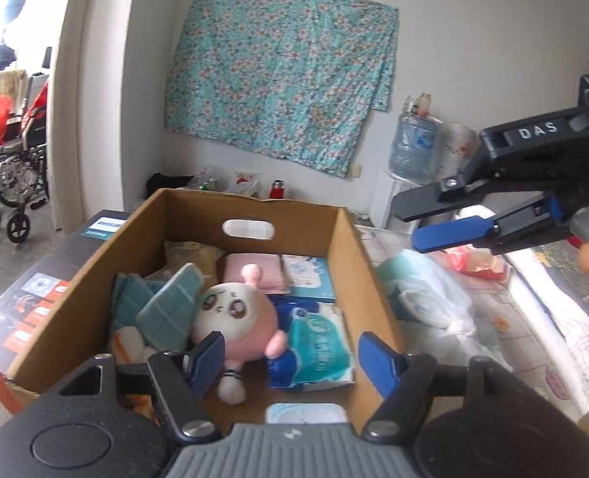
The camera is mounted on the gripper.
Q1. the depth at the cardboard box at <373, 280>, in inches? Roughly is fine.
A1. about 12in

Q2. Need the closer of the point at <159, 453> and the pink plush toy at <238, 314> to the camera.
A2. the point at <159, 453>

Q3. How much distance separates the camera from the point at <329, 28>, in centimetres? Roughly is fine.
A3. about 156cm

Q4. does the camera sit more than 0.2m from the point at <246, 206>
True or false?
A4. true

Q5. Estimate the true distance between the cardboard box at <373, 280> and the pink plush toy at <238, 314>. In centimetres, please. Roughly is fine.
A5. about 14cm

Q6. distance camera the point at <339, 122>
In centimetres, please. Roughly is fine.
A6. about 183cm

